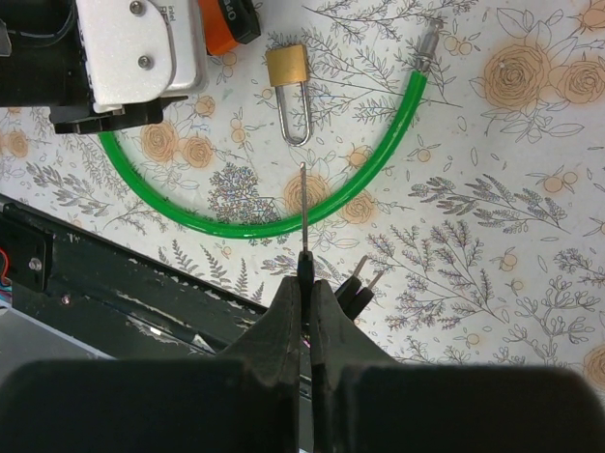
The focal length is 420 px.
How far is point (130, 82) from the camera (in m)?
0.172
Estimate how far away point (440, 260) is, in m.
0.321
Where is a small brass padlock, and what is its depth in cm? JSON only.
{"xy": [287, 67], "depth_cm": 31.1}
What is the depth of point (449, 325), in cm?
33.1
